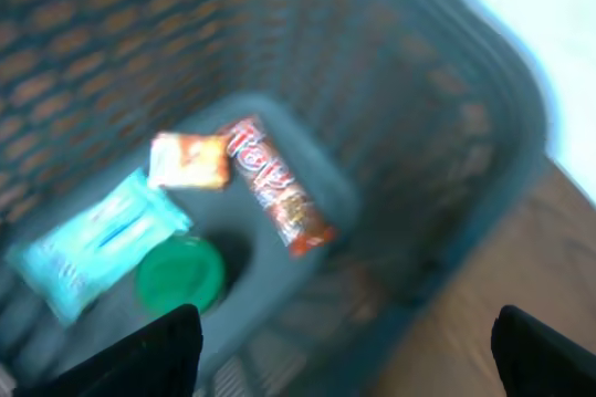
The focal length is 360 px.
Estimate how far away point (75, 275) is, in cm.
32.0
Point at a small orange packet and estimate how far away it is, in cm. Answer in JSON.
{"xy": [187, 162], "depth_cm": 37.8}
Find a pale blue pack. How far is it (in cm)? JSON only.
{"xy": [96, 244], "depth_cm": 33.1}
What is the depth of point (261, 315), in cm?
36.9
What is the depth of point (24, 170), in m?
0.299
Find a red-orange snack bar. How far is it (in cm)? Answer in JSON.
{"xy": [278, 184], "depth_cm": 40.7}
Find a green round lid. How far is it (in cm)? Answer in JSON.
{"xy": [183, 274], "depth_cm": 29.1}
